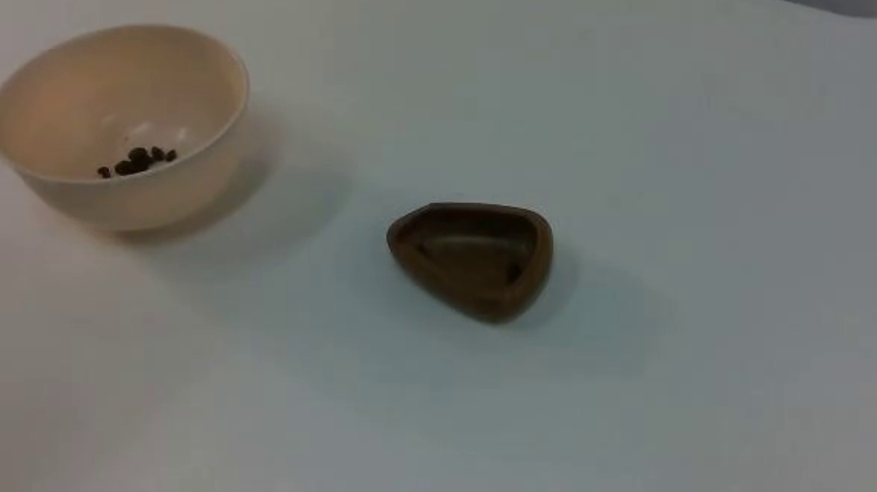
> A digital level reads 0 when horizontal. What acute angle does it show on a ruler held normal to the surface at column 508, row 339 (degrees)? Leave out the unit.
90
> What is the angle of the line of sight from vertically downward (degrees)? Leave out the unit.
44
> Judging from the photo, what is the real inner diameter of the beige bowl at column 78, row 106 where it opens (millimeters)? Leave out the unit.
137
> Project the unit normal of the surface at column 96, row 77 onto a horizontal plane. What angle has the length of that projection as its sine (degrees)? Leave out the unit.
72
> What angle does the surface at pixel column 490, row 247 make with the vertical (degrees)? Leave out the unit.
67
